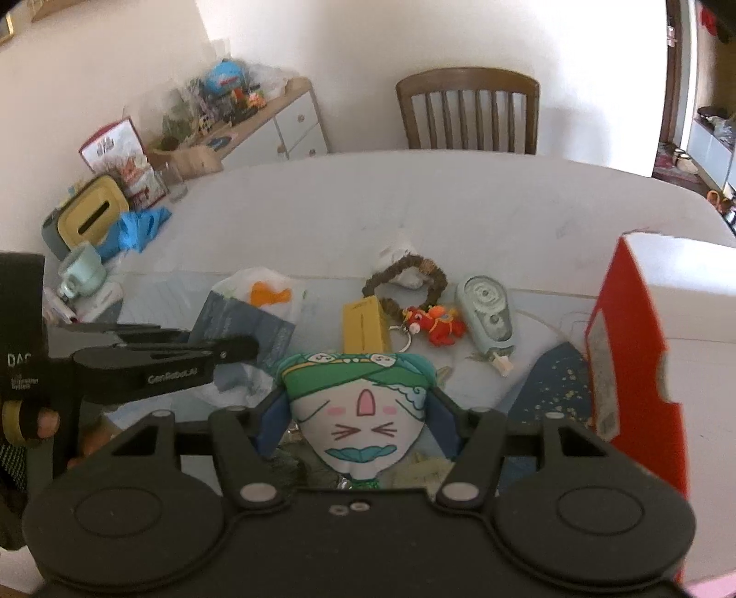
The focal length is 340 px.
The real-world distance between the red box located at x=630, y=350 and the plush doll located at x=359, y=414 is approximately 6.6 in.
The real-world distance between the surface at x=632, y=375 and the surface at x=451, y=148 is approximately 43.1 in.
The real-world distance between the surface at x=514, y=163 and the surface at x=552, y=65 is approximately 29.4 in.
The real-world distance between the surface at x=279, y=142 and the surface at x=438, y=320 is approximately 34.2 in.
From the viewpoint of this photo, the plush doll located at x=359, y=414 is 4.7 in away.
